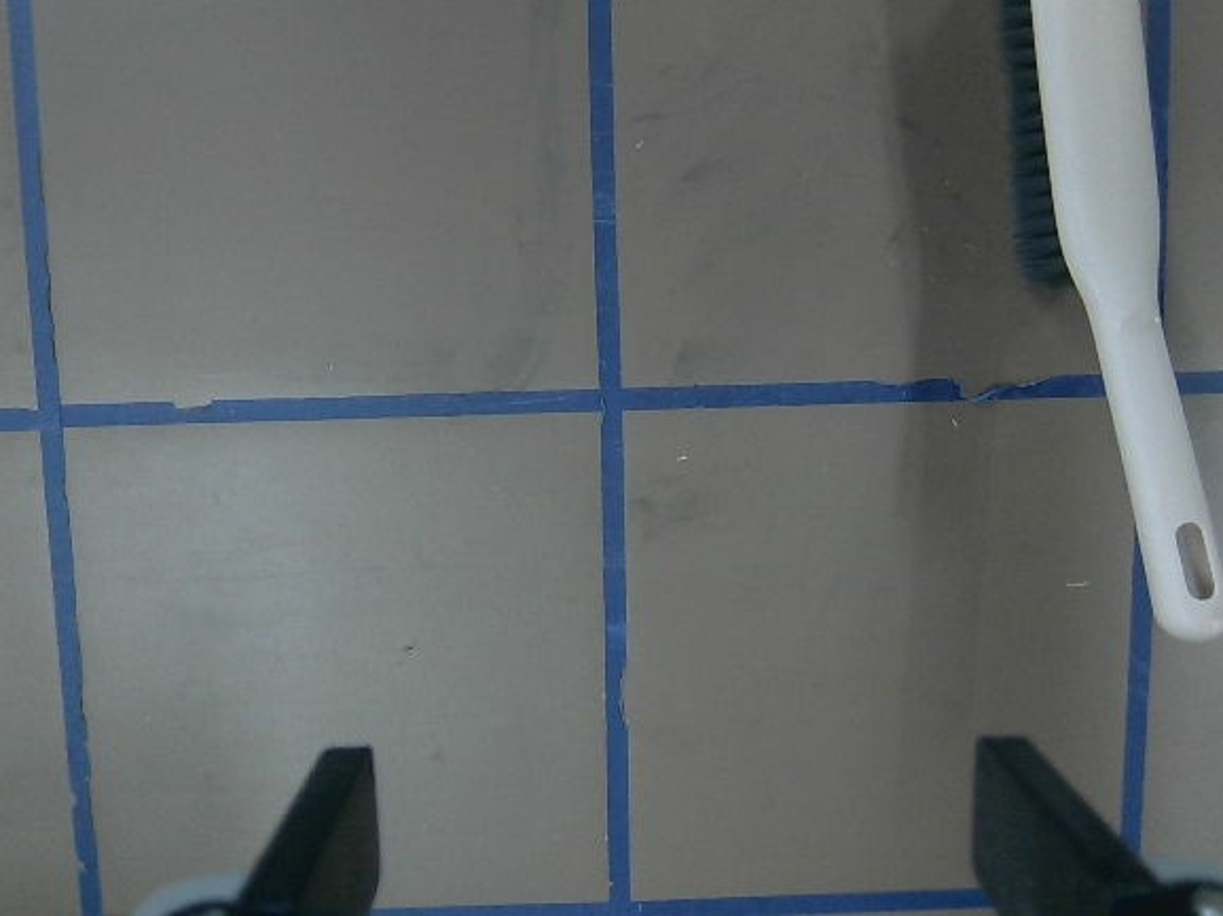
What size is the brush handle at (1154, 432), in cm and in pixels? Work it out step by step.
Actual size ~ 12.2 cm
Opposite edges: (1129, 313), (1199, 640)
Size in the image = sqrt((1199 - 1129)**2 + (640 - 313)**2) = 334 px
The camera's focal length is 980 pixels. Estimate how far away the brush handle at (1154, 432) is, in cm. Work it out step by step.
Distance = focal length * actual size / size in the image = 980 * 12.2 / 334 = 35.8 cm
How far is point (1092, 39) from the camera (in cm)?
36.2
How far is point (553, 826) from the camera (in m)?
0.450
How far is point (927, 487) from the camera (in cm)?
43.4
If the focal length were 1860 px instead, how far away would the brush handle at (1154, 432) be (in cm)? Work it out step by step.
Distance = focal length * actual size / size in the image = 1860 * 12.2 / 334 = 67.9 cm
